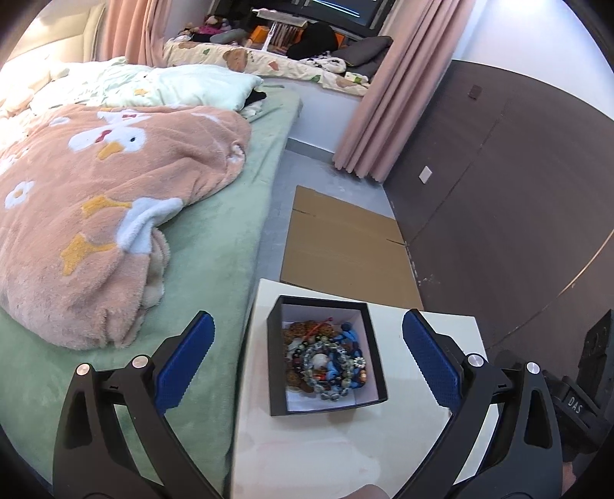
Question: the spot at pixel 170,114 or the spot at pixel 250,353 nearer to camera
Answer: spot at pixel 250,353

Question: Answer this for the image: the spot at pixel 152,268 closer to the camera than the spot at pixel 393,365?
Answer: yes

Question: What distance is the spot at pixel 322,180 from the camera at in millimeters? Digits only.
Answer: 1506

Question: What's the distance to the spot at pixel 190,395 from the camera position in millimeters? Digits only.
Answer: 180

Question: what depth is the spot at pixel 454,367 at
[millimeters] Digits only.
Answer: 62

